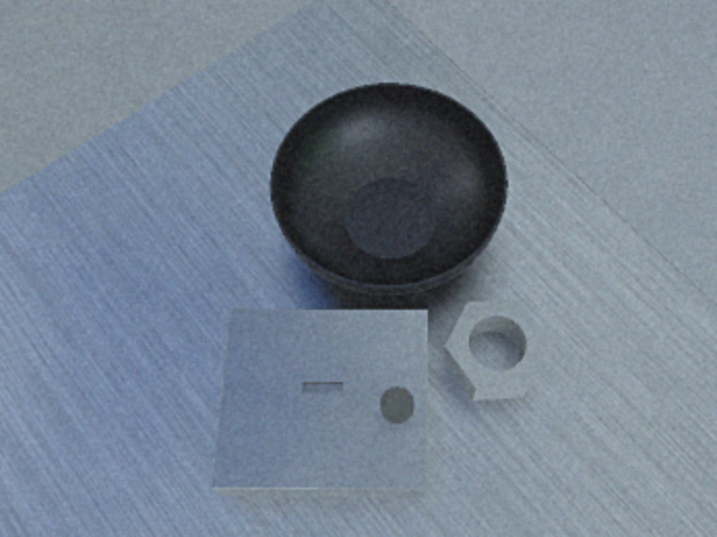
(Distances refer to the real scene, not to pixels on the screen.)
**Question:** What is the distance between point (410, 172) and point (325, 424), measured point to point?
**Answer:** 14 cm

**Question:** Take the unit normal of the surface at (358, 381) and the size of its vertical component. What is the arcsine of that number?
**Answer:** 90°

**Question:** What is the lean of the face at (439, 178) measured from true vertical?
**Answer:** 61°

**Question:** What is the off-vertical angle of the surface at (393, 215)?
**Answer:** 90°

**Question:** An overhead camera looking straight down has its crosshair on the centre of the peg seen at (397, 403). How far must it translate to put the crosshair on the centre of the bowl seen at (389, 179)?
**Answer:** 10 cm

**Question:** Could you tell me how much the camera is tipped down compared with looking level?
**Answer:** 65°

